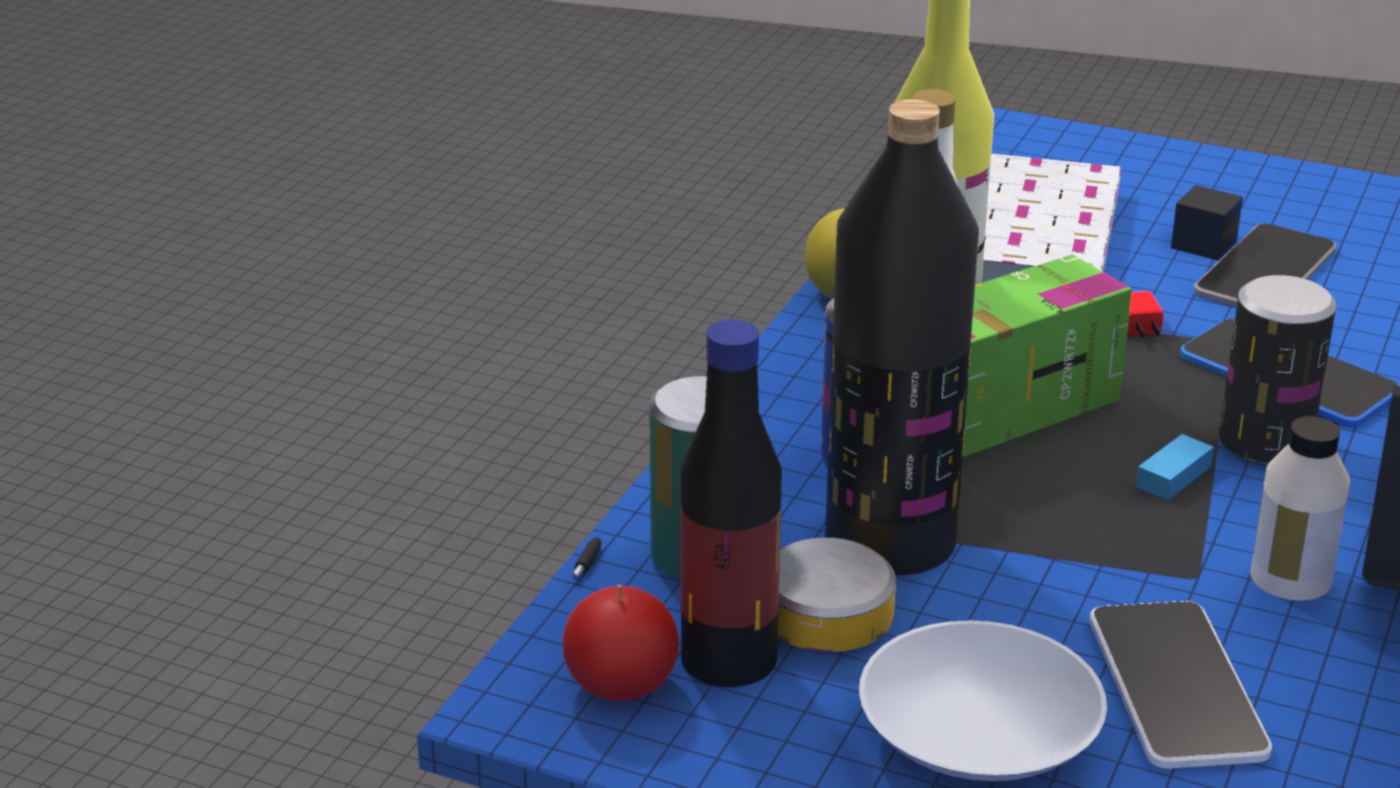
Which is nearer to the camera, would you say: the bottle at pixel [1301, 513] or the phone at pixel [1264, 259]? The bottle.
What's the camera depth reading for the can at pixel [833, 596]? 4.6 feet.
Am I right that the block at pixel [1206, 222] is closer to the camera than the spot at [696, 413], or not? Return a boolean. False
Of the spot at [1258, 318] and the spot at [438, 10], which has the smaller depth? The spot at [1258, 318].
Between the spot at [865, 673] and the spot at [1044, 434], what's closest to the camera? The spot at [865, 673].
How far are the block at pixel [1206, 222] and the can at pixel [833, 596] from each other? 2.1 feet.
